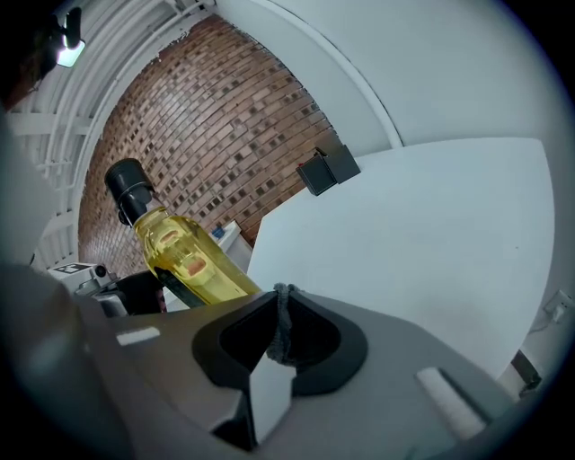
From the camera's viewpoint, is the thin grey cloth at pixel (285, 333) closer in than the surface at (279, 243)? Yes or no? yes
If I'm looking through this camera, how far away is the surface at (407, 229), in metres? The depth is 0.126 metres.
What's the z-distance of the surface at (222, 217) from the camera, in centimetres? Roughly 82.0 centimetres from the viewpoint.
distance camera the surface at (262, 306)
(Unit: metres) Its depth is about 0.085 metres.
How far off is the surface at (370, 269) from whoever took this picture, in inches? The camera is 5.0 inches from the surface at (370, 269).
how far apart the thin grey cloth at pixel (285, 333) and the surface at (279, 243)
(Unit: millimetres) I'd say 232 millimetres.
